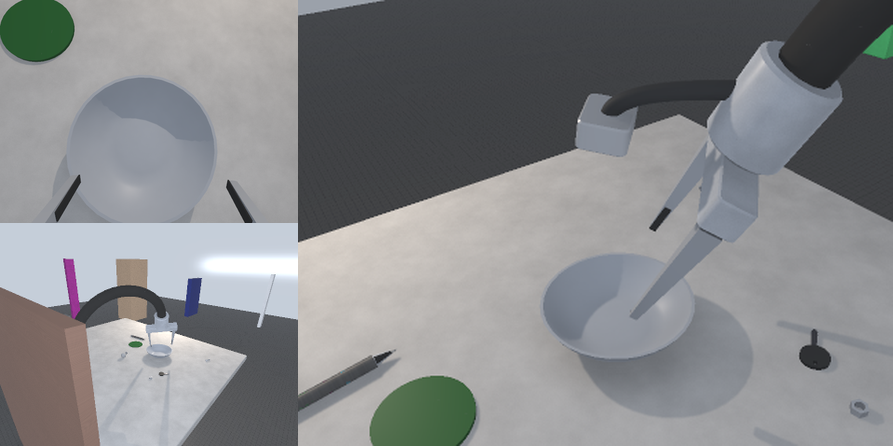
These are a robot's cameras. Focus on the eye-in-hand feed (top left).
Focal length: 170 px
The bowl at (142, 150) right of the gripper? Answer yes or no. no
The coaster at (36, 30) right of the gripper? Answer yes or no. no
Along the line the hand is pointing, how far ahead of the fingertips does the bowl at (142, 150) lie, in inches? Estimated 2.7 in.
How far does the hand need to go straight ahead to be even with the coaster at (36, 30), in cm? The coaster at (36, 30) is 12.4 cm ahead.
